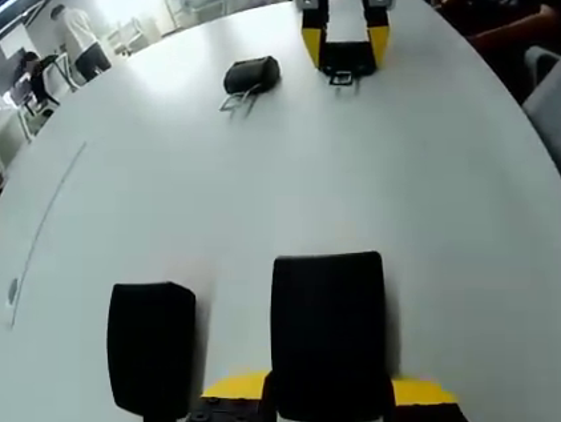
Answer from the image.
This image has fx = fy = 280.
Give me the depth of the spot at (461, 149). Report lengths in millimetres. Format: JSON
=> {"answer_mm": 188}
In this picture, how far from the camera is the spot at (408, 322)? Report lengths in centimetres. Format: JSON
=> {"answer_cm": 13.3}
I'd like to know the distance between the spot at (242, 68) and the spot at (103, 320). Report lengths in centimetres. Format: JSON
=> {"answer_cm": 26.8}
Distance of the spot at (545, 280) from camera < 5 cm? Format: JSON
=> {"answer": false}
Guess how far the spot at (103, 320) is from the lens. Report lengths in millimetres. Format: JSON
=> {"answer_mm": 187}
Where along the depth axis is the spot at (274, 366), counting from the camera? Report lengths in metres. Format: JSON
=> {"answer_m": 0.109}
